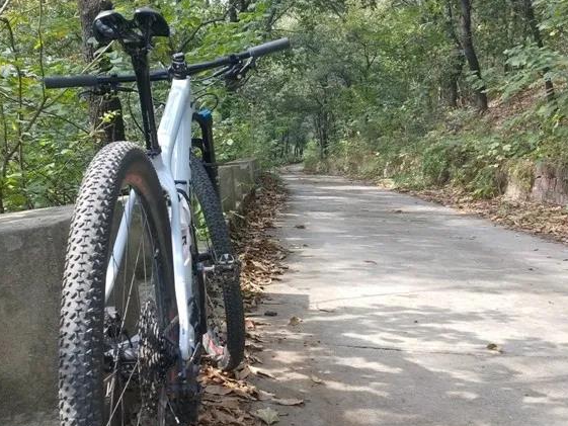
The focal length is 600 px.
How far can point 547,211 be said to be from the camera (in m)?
9.08

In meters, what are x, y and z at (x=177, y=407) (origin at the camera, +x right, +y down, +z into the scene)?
(-0.36, 0.66, 2.03)

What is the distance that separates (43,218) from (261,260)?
13.4 feet

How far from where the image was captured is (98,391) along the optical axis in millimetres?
1275

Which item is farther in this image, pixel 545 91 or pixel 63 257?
pixel 545 91

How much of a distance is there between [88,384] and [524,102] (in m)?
15.6

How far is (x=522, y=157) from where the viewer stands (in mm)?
10992

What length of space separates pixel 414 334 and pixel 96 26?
9.54 feet

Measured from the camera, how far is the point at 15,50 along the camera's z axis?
3.53 meters

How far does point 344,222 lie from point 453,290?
448 cm

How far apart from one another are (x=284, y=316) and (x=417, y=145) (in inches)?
604

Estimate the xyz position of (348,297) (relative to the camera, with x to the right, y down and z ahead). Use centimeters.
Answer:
(51, 68, 490)

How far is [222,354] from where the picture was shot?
9.68ft

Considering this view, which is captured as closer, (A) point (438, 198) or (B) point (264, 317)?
(B) point (264, 317)

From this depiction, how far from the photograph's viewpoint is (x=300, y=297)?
4910mm

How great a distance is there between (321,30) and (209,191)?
91.2ft

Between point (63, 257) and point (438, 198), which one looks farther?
point (438, 198)

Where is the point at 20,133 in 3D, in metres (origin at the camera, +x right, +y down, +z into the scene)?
(-1.61, -0.49, 3.59)

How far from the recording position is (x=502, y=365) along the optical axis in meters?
3.47

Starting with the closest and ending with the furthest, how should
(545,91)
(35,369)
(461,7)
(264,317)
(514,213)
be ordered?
(35,369), (264,317), (514,213), (545,91), (461,7)

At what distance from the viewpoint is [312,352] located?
370 centimetres

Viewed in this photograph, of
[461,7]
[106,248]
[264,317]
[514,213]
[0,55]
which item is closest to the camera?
[106,248]

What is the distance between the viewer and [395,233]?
27.4ft
